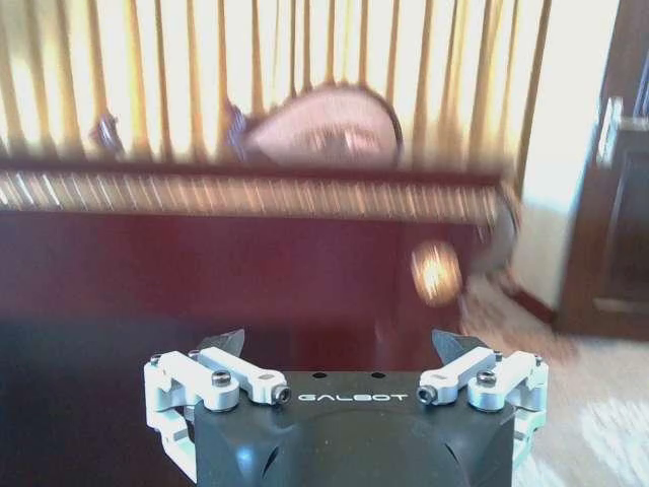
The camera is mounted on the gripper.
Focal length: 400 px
**Question:** I want to know how far the spot at (627, 133) is from the camera. Report lengths in metres.
**Answer:** Approximately 1.5 m.

**Question:** How far is the spot at (520, 299) from the spot at (485, 17)? Report lengths in metres.
**Answer:** Approximately 1.6 m.

**Question:** I'd like the distance from the camera to the spot at (520, 299). Report lengths in metres.
**Answer:** Approximately 2.1 m.

**Question:** Quick one: depth of the spot at (198, 84)? Report lengths in metres.
**Answer:** Approximately 2.3 m.

**Question:** What is the distance between the camera and the spot at (260, 47)? Report lengths in metres.
**Answer:** Approximately 2.3 m.

